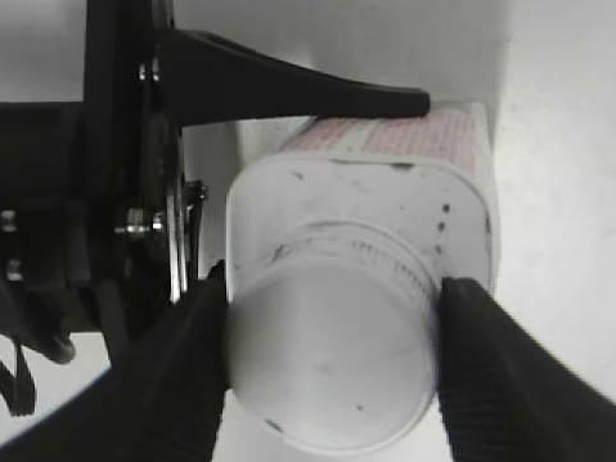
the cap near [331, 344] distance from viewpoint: 10.5 centimeters
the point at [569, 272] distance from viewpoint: 21.6 centimeters
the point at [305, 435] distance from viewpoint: 11.1 centimeters
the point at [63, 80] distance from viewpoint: 23.2 centimeters
